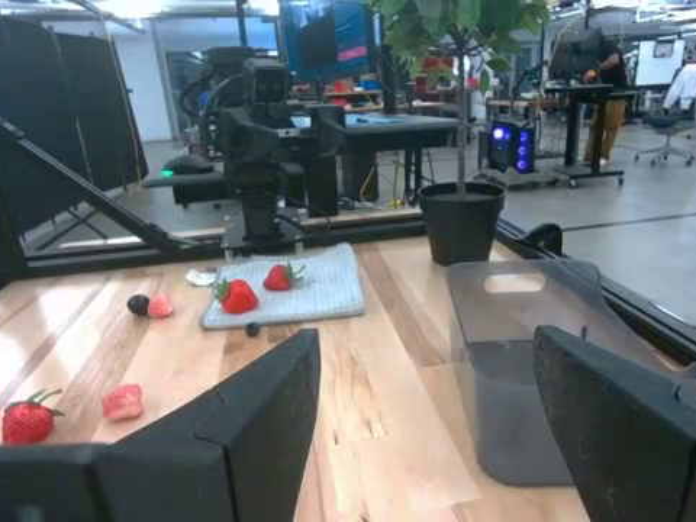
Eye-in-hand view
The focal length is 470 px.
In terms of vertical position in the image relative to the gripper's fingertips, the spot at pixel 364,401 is further down.
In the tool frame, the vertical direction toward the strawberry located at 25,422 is down.
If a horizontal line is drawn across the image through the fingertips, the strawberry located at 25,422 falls below it.
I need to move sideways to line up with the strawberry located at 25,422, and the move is 11 inches left.
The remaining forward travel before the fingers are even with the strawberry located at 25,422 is 7 inches.
